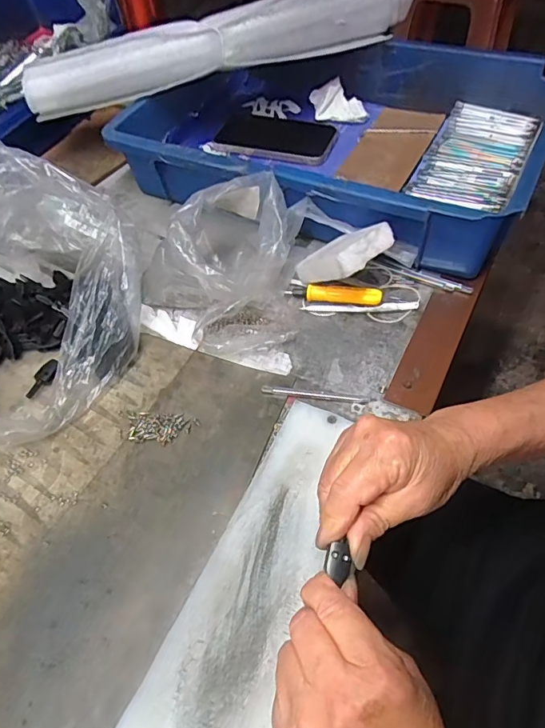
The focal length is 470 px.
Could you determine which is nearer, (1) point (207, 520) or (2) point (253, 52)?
(1) point (207, 520)

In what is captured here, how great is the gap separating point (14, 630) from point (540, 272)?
137.6cm

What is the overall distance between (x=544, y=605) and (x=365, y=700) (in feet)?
0.48

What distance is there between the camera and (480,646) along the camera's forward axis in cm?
33.9

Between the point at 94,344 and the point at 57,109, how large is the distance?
0.29m

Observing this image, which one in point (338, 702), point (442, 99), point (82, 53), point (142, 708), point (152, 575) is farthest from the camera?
point (442, 99)

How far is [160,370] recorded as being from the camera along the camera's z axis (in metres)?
0.42

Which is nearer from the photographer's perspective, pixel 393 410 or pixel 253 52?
pixel 393 410

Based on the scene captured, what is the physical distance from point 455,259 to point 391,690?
381mm

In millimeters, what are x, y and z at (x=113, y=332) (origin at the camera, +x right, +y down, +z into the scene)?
(-137, -24, 405)

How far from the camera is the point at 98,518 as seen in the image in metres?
0.34

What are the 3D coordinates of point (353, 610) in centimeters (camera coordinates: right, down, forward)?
(3.9, 11.9, 21.1)

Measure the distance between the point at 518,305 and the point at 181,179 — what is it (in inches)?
39.32

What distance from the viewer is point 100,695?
26.8 centimetres

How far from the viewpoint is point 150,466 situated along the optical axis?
14.29 inches

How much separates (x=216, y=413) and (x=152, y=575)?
0.14 m

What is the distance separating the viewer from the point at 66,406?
39.0 centimetres

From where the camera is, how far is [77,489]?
35.5cm

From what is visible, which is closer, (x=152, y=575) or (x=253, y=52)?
(x=152, y=575)

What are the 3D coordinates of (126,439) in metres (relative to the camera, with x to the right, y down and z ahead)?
(-0.120, 0.065, 0.378)

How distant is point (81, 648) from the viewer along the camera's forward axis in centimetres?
28.5

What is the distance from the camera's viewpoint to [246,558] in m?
0.31

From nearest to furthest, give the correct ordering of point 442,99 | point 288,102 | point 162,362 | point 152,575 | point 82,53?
point 152,575
point 162,362
point 82,53
point 442,99
point 288,102
